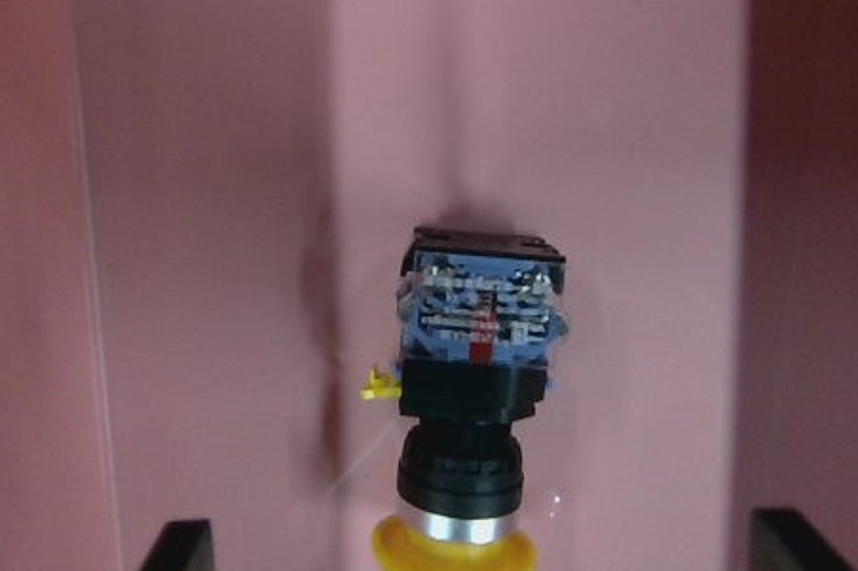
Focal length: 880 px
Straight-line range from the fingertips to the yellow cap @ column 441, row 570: 37 mm.
